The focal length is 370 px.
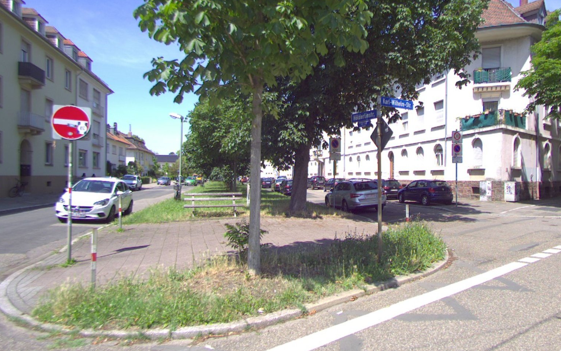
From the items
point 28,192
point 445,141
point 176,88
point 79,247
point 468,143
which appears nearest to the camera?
point 176,88

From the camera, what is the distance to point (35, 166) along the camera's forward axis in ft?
91.8

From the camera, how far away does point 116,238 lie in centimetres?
906

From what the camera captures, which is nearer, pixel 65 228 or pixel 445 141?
pixel 65 228

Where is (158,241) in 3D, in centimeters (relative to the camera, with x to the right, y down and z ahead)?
(-278, 147, 859)

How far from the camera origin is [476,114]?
2135 centimetres

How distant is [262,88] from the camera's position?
5097mm

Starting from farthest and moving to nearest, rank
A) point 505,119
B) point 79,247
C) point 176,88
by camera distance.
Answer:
point 505,119, point 79,247, point 176,88

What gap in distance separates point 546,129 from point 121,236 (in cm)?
2581

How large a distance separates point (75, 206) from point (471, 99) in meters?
22.8

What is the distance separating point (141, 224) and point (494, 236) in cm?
1017

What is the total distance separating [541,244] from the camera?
818 centimetres

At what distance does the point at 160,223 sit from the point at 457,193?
62.9 feet

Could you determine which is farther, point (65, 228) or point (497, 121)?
point (497, 121)

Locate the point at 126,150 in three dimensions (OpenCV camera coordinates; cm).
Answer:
(-3085, -496, 7603)

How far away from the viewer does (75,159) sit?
1384 inches

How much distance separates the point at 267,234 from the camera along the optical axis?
9.23 meters

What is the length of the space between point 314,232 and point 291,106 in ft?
20.9

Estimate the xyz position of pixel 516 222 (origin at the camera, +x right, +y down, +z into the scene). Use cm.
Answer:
(818, 156, 1218)

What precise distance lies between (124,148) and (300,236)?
67.1m

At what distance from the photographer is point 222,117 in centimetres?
2173

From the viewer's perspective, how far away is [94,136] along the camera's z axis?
40.0 m

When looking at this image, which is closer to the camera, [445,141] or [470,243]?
[470,243]
